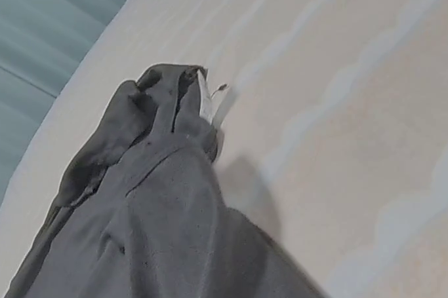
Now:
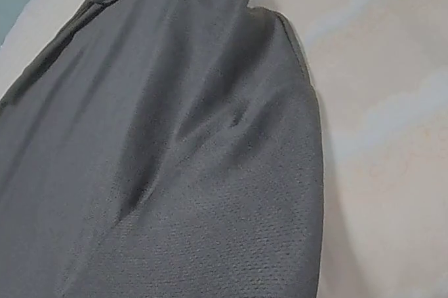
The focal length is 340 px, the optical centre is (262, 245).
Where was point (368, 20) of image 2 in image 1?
[417, 279]
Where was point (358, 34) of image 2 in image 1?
out of view
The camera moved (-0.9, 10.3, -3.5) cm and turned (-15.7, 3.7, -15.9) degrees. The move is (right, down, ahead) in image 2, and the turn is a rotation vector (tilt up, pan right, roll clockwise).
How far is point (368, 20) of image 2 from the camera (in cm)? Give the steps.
In image 1: (417, 279)
Lens distortion: too large to triangulate
Depth by eye ≈ 14.2 cm
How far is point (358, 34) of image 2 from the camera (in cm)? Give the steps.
In image 1: out of view, so can't triangulate
Depth by eye ≈ 14.2 cm
